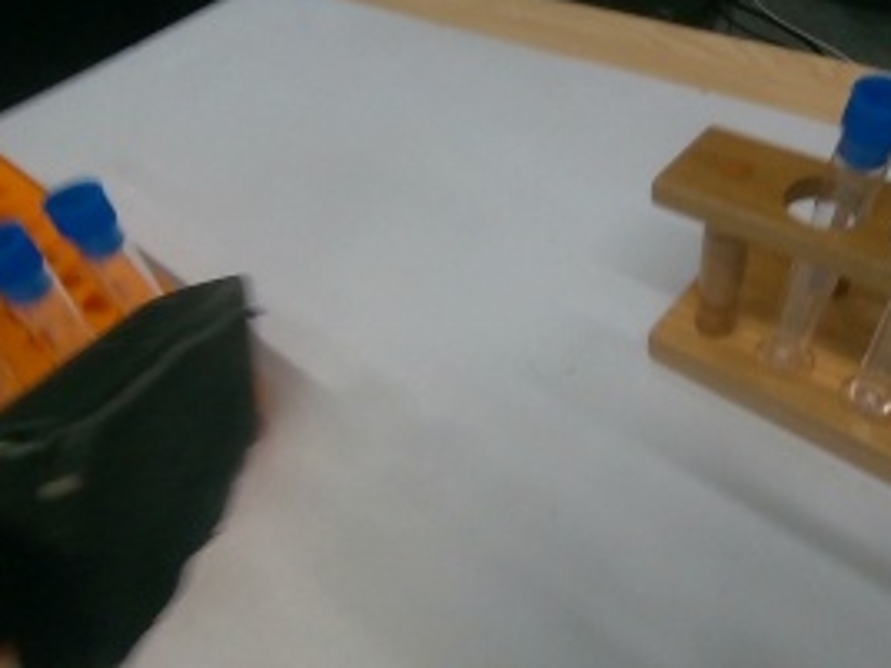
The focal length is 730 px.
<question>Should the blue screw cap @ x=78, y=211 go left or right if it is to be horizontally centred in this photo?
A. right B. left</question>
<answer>A.</answer>
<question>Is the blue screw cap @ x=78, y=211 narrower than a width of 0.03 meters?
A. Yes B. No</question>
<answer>A.</answer>
